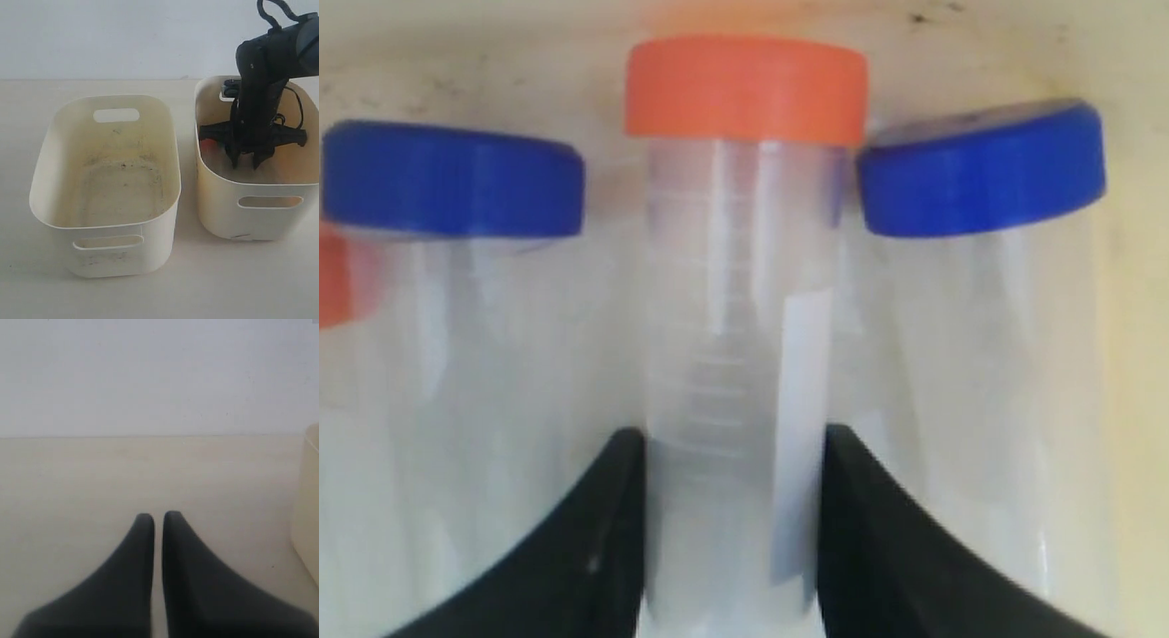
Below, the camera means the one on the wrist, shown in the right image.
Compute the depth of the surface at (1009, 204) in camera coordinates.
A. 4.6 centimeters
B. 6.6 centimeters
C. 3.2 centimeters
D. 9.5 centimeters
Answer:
D
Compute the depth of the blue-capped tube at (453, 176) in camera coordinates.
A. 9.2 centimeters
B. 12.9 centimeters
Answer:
A
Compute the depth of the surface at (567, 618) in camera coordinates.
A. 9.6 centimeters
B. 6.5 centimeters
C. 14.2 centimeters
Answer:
B
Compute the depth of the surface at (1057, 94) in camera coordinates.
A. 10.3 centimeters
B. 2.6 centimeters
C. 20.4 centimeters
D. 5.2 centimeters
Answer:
A
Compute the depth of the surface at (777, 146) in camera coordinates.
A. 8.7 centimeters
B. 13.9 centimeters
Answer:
A
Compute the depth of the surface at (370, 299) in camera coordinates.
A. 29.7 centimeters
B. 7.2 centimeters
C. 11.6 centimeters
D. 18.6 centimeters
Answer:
C
